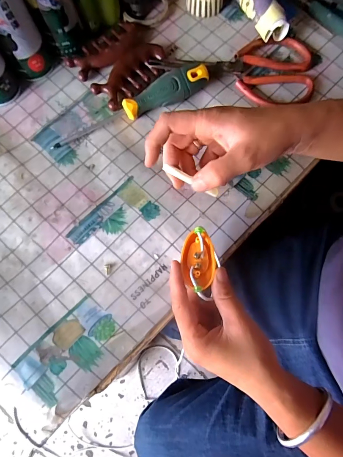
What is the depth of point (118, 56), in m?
0.367
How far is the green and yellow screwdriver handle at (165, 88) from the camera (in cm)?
35.6
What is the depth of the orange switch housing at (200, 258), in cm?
28.6
